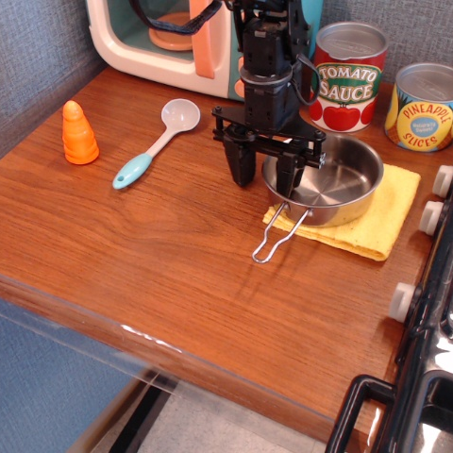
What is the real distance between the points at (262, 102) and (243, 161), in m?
0.07
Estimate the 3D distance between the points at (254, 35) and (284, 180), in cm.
12.2
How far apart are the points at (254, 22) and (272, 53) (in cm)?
2.9
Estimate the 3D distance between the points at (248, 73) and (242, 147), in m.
0.07
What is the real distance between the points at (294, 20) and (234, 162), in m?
0.14
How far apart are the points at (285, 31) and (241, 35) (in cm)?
3.4
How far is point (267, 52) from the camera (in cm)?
41.4
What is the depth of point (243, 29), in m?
0.42
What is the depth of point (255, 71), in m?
0.43
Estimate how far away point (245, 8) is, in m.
0.42
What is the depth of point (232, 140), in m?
0.48
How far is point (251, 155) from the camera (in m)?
0.51
